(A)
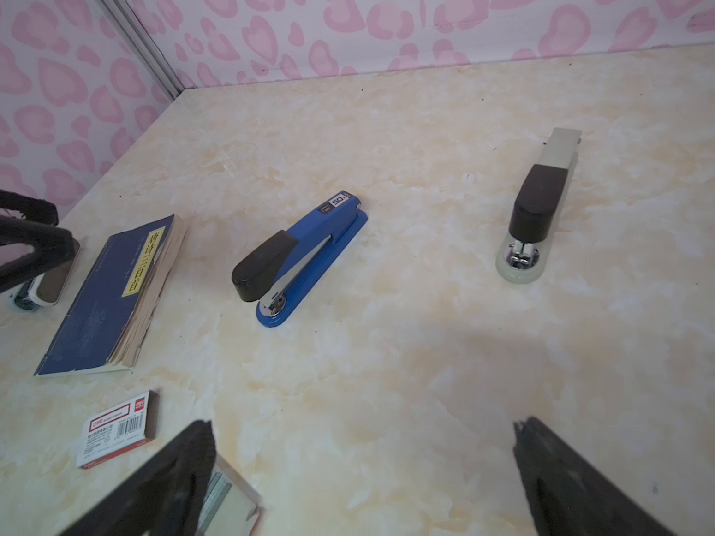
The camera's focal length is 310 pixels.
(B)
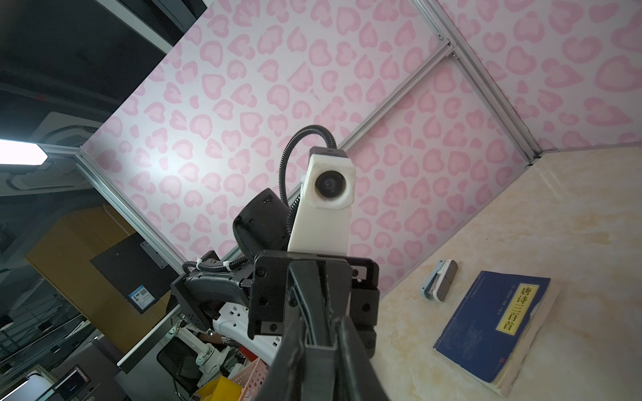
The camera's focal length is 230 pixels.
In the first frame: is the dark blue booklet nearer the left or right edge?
left

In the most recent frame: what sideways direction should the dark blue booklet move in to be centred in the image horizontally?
left

